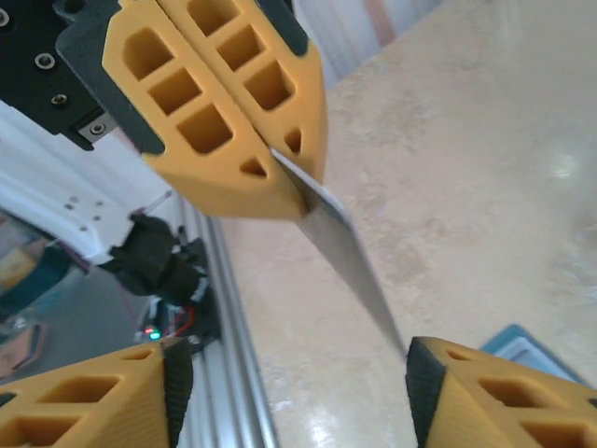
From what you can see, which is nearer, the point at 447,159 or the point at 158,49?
the point at 158,49

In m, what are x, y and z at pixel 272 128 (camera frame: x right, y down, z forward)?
(-0.006, -0.023, 0.090)

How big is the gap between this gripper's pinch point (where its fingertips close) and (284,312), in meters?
0.353

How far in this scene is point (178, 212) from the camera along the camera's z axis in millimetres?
712

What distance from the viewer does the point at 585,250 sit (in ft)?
1.020

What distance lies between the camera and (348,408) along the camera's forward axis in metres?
0.336

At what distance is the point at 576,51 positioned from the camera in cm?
44.1

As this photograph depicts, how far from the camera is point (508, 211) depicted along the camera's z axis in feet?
1.204

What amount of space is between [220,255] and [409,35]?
512mm

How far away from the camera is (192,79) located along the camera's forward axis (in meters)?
0.091

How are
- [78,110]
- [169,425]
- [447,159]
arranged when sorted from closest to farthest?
1. [169,425]
2. [78,110]
3. [447,159]

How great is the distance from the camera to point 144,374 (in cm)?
7.1

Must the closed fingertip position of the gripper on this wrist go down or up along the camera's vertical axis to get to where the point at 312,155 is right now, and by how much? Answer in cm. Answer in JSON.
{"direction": "up", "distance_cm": 5.0}

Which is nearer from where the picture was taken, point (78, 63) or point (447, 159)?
point (78, 63)

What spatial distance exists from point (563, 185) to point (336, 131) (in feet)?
1.103

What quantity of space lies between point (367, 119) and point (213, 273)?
0.336m

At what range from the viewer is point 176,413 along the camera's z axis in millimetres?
85

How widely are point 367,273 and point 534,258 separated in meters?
0.312

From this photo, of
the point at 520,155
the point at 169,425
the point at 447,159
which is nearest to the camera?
the point at 169,425

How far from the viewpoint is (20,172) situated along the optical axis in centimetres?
36.5

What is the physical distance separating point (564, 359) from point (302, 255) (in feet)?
0.947

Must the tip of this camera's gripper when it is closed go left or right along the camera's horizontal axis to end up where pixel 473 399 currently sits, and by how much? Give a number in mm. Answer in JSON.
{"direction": "right", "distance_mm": 29}

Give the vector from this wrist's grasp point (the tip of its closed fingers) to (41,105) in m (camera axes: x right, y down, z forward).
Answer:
(-0.082, -0.071, 0.023)

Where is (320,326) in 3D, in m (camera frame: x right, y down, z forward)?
(0.026, 0.114, 0.402)

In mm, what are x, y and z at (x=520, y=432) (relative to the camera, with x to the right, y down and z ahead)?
(34, 31, 54)
